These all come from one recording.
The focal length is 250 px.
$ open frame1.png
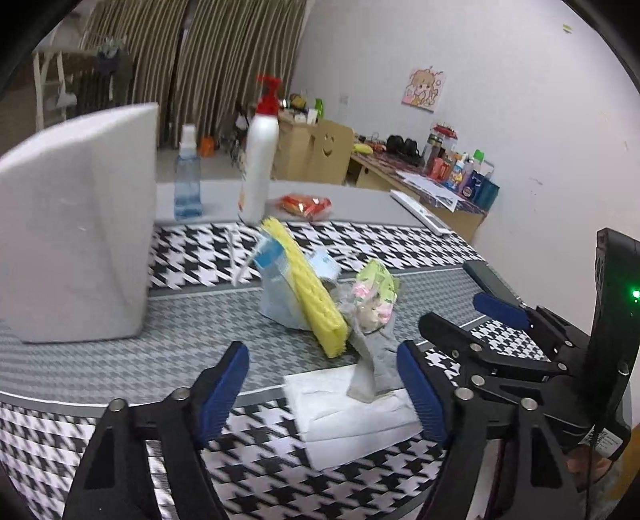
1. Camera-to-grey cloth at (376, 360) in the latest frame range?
18.2 centimetres.
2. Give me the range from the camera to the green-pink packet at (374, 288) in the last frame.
22.3 centimetres.
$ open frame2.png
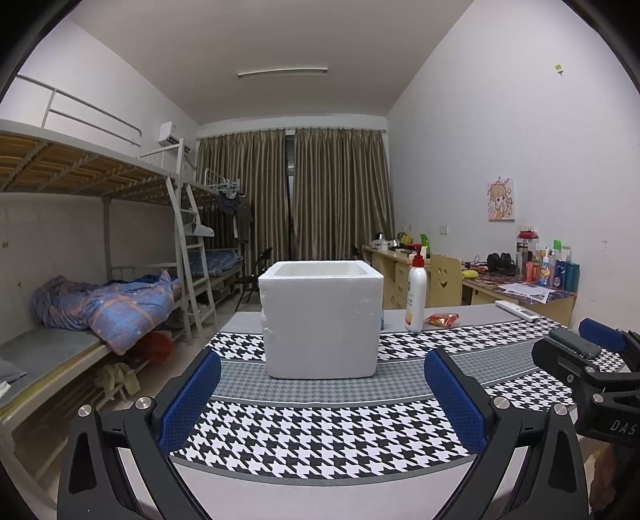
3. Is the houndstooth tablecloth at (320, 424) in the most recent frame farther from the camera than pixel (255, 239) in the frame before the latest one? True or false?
False.
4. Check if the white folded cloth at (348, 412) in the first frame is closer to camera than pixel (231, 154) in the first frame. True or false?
True.
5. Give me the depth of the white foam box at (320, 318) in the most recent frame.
33.9 centimetres.
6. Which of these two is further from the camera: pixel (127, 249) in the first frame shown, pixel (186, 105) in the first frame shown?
Pixel (186, 105) in the first frame shown.
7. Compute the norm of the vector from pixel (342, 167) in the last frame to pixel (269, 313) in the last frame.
394.0 centimetres.
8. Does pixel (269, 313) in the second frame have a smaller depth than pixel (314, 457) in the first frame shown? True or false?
False.
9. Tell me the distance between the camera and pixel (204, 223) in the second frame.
381.3 centimetres.
